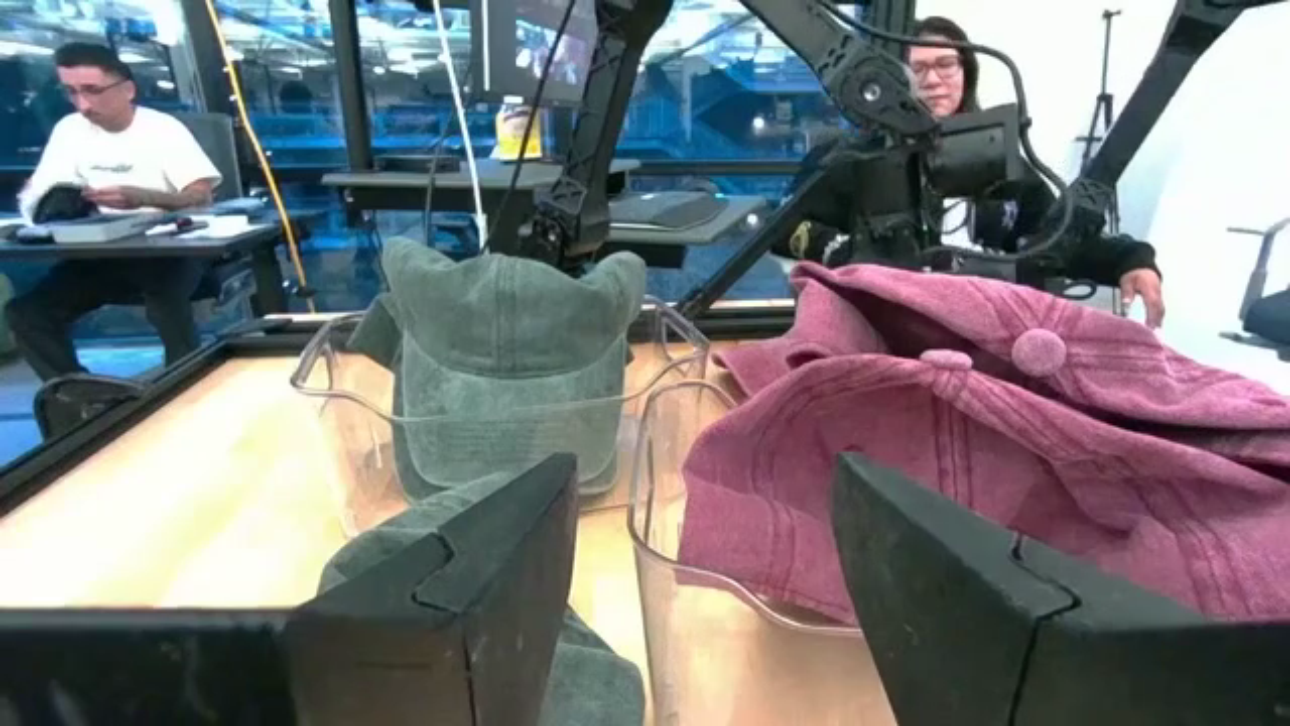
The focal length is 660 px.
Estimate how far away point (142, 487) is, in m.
0.470
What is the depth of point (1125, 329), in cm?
23.8
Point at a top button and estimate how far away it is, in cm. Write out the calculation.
Pixel: (1039, 351)
Opposite edges: (1019, 338), (1061, 366)
Size in the image = √((1061 − 1019)² + (366 − 338)²) = 50 px
Real size ≈ 1.8 cm
Distance from the camera = focal length × real size / size in the image = 660 × 1.8 / 50 = 23.8 cm
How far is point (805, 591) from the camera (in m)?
0.244
